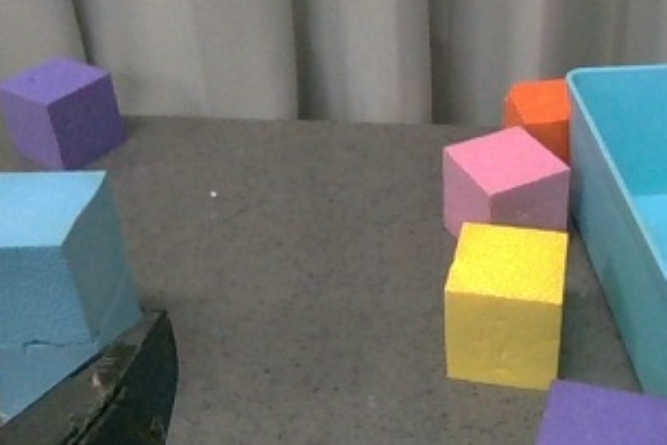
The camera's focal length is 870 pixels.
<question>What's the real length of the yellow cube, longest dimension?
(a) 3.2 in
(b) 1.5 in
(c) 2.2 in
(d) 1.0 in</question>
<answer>a</answer>
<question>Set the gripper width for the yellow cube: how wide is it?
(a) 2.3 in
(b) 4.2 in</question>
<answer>a</answer>
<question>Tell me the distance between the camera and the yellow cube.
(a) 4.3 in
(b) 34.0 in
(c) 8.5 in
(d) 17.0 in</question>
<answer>d</answer>
